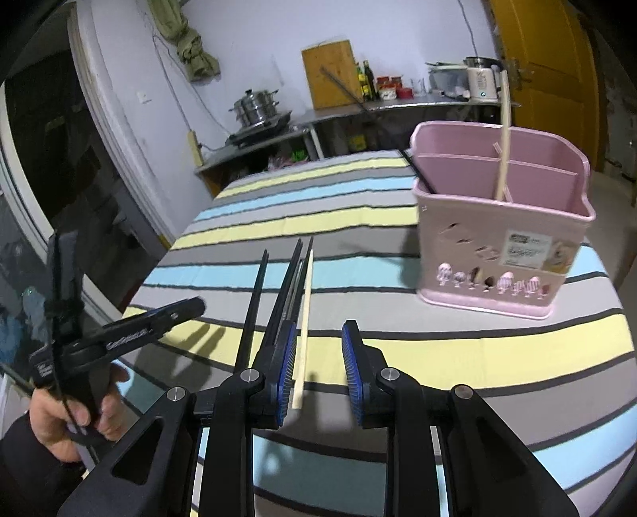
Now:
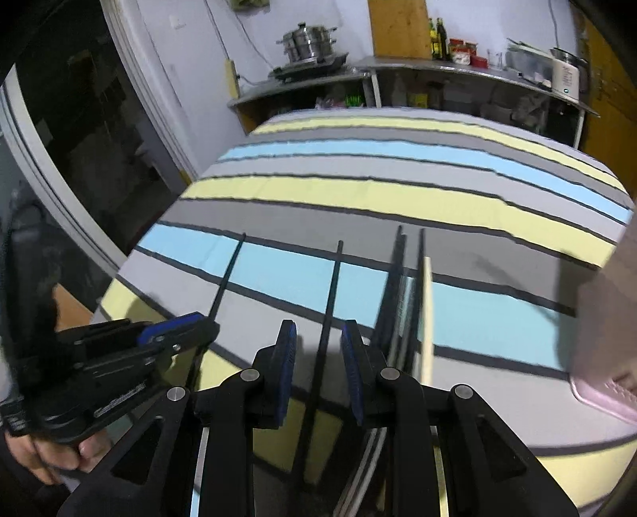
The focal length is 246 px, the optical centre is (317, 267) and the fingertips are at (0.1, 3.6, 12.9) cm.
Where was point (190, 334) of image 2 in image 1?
[187, 303]
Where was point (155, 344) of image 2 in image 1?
[156, 313]
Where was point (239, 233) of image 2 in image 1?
[212, 262]
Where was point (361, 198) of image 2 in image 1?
[281, 229]
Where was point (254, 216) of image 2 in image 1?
[220, 252]
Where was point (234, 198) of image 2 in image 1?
[207, 244]
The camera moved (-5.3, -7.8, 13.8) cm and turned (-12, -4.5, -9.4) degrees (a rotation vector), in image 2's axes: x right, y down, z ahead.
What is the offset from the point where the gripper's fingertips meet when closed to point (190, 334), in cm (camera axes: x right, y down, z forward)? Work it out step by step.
In image 1: (187, 303)
Lens distortion: large, but it has little effect on this depth
With the camera's turn undone = (187, 303) rotated by (12, 4.5, 9.4) degrees = (211, 232)
Disparity in y = 232 − 334 = -102 px
Pixels from centre = 232 − 267 = -35 px
Depth = (focal length × move down − pixels from centre × move ahead) / disparity = (246 × (-7.8) − (-35) × 13.8) / (-102) = (-1918.8 − (-483)) / (-102) = -1435.8 / (-102) = 14.1 cm
Right of the camera ≈ -8.3 cm
Down from the camera ≈ 4.4 cm
From the fingertips = (right, down, depth) − fingertips = (-8.3, 4.4, 14.1) − (0.1, 3.6, 12.9) = (-8.4, 0.8, 1.2) cm
Between the fingers? no
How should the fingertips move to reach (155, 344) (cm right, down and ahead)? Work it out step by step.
In image 1: (156, 313)
Lens distortion: too large to triangulate
Estimated depth ≈ 12.1 cm
Right of the camera ≈ -9.9 cm
Down from the camera ≈ 4.8 cm
From the fingertips = (right, down, depth) − fingertips = (-9.9, 4.8, 12.1) − (0.1, 3.6, 12.9) = (-10.0, 1.2, -0.8) cm
Between the fingers? no
